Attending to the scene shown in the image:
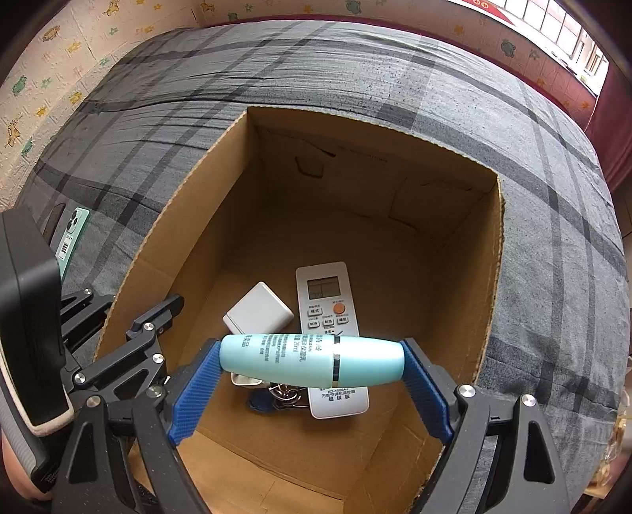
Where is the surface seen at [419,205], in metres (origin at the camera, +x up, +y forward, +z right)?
(0.063, 0.199, 0.098)

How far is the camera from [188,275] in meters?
0.193

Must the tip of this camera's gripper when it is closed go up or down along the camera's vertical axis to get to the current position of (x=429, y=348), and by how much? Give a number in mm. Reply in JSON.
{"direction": "down", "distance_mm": 24}

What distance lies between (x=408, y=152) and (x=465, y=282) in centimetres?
10.5

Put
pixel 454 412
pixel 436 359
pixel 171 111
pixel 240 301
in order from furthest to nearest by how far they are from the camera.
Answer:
pixel 171 111 > pixel 240 301 > pixel 436 359 > pixel 454 412

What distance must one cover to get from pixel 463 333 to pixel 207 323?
8.75 inches

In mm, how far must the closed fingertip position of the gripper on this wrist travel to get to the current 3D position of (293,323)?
89

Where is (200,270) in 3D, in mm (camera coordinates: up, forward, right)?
(4, 206, -102)

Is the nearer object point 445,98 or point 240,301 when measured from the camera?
point 240,301

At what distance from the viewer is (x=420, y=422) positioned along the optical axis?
0.129 m

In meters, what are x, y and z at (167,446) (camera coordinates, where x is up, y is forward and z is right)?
(-0.048, 0.046, -0.040)

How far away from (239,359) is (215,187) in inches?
5.41

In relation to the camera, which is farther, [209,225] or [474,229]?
[209,225]

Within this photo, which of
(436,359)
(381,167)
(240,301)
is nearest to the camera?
(436,359)

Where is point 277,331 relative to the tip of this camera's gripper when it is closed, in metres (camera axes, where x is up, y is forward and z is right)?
(-0.010, 0.068, -0.030)

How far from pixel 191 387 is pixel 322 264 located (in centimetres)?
16.4

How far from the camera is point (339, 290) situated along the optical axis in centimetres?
21.1

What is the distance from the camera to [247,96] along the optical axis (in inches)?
13.96

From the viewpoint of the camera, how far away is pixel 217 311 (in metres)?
0.229

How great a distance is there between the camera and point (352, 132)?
162 millimetres

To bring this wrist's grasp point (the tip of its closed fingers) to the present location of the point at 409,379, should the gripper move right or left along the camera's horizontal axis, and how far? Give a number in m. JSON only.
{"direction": "right", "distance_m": 0.042}

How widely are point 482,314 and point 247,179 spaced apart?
22.0 cm

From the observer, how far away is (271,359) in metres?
0.102

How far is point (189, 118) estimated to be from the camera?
34.6 centimetres

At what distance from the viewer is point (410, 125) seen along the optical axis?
29.1 centimetres

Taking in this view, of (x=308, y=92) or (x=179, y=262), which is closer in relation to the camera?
(x=179, y=262)

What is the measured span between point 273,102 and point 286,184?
21.6 centimetres
